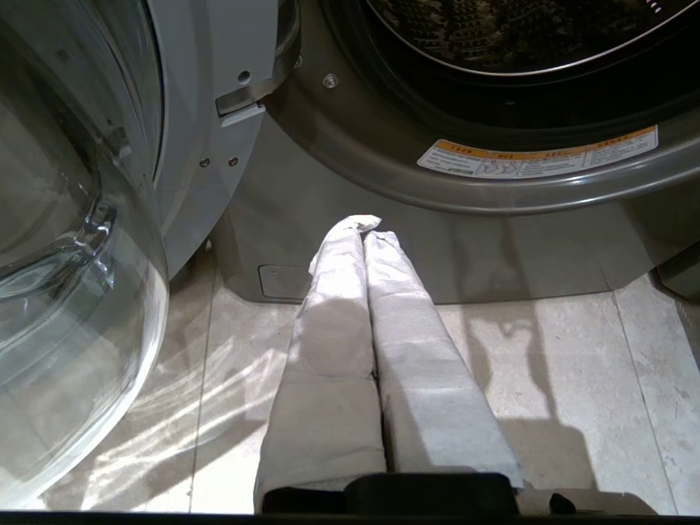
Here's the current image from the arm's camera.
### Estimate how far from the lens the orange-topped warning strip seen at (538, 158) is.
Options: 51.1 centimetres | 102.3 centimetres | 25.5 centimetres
51.1 centimetres

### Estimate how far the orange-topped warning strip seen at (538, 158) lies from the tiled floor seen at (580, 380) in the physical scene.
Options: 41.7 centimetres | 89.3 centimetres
41.7 centimetres

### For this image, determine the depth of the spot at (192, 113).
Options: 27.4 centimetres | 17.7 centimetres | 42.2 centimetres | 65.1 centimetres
27.4 centimetres

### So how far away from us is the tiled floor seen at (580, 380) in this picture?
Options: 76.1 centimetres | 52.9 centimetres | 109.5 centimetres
76.1 centimetres

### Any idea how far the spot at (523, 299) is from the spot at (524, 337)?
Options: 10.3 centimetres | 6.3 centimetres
6.3 centimetres

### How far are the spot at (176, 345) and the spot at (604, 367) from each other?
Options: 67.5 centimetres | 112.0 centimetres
67.5 centimetres

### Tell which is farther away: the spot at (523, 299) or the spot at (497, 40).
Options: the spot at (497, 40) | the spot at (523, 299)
the spot at (523, 299)

